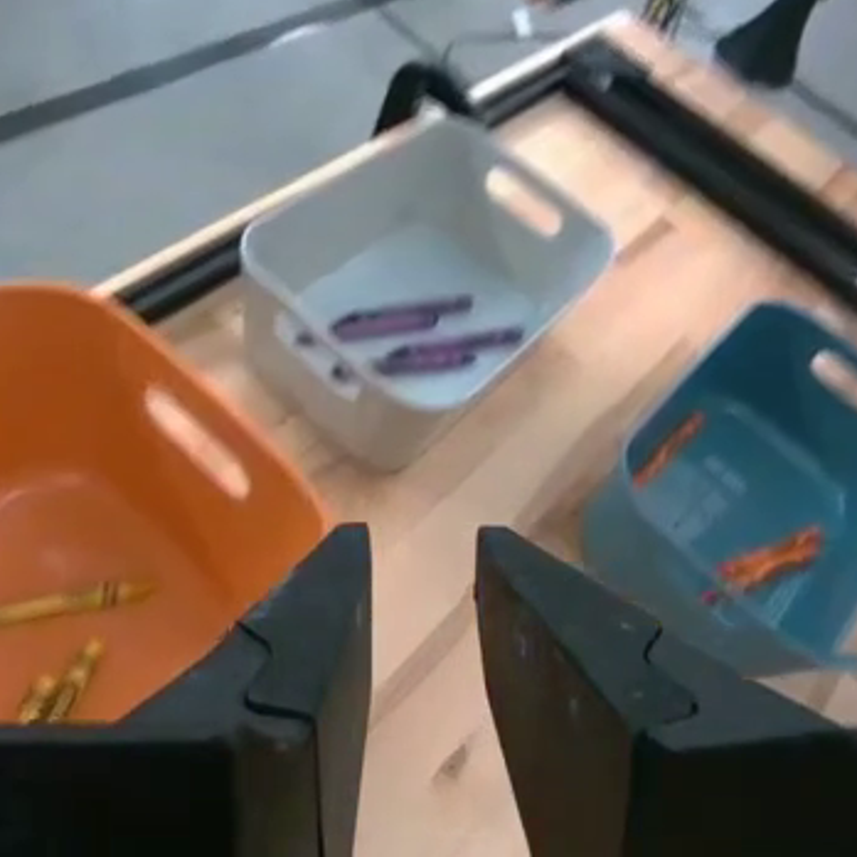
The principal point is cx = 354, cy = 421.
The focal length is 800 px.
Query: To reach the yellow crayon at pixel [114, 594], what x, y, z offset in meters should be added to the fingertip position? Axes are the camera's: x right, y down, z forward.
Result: -0.120, 0.060, 0.255
